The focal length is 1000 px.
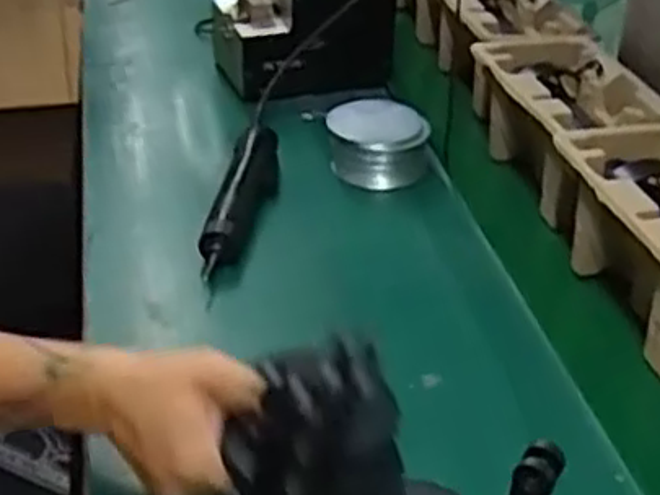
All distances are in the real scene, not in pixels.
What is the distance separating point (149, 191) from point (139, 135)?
0.253 ft

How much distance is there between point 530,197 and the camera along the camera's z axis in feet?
3.283

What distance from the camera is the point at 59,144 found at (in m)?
1.251

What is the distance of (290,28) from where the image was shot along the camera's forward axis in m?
1.076

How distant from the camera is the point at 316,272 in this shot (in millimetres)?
848

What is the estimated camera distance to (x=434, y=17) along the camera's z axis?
1.229 m

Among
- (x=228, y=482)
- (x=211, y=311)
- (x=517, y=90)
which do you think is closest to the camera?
(x=228, y=482)

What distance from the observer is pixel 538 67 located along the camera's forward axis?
1003 millimetres

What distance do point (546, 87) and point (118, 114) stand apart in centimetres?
45.3

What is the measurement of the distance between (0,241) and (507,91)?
22.75 inches

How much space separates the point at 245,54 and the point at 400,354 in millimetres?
467

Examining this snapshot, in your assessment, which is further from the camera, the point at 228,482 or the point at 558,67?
the point at 558,67

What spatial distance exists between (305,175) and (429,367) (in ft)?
0.963

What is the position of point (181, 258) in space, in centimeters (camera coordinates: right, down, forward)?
(-12.3, 0.8, 86.2)

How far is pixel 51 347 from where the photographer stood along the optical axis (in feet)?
2.098

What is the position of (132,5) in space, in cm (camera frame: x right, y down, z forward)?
(-25.9, -32.1, 133.3)

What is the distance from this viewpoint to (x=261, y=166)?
941 millimetres

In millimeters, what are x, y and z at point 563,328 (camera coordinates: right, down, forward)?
(212, 74, 903)

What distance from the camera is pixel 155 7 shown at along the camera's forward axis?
4.357 ft

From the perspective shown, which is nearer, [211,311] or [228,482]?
[228,482]

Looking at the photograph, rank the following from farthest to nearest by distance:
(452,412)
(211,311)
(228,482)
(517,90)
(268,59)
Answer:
1. (268,59)
2. (517,90)
3. (211,311)
4. (452,412)
5. (228,482)

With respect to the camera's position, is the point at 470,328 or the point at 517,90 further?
the point at 517,90

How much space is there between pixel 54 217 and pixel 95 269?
30.6 centimetres
